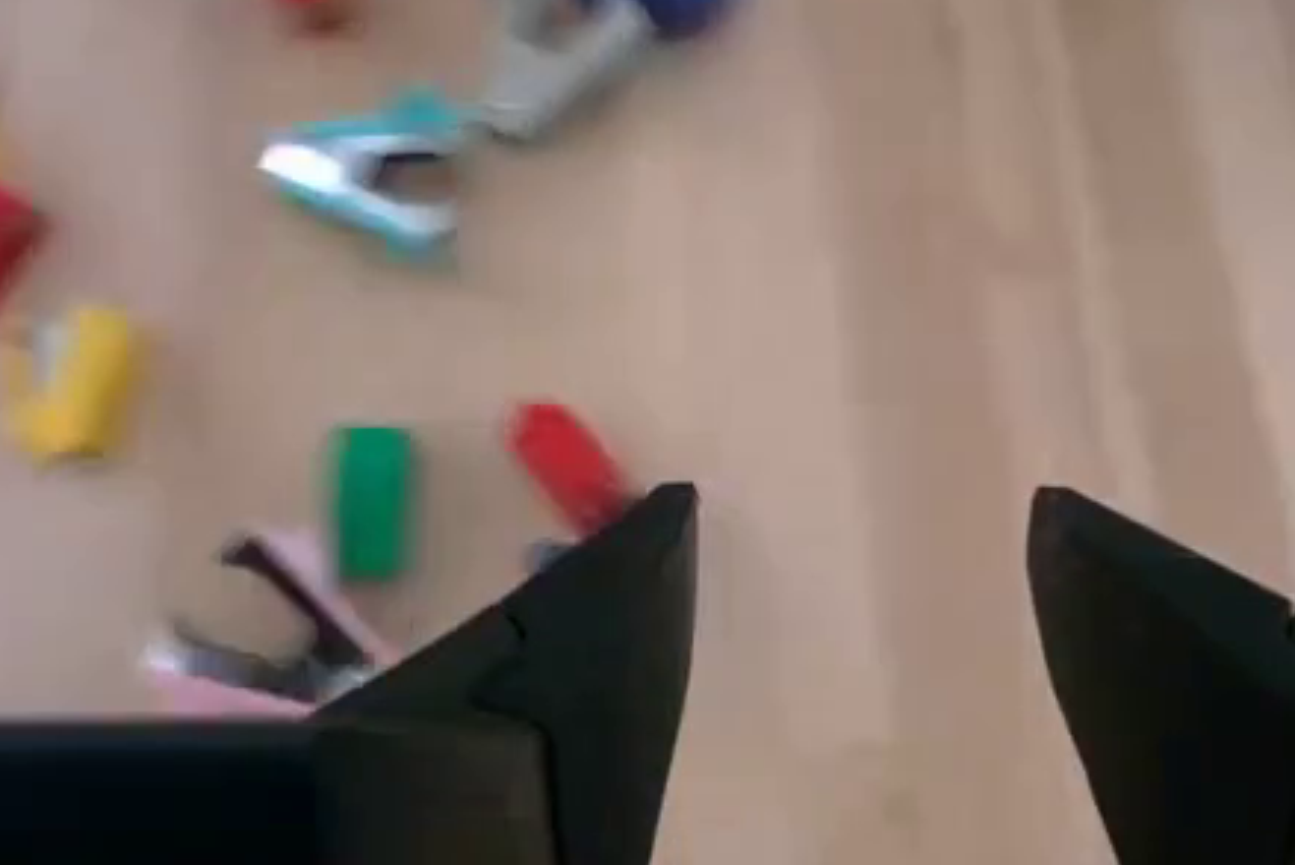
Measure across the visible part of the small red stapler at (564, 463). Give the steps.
True span ≈ 2.0 cm
Opposite edges: (535, 487), (597, 437)
Span in pixels = √((597 - 535)² + (487 - 437)²) = 80 px
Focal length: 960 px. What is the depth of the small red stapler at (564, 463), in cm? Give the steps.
Distance = focal length × true span / span in pixels = 960 × 2.0 / 80 = 24.0 cm
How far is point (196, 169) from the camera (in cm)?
26.8
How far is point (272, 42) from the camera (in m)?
0.282
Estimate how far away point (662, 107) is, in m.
0.302
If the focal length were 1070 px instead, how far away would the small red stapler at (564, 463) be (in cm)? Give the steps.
Distance = focal length × true span / span in pixels = 1070 × 2.0 / 80 = 26.8 cm
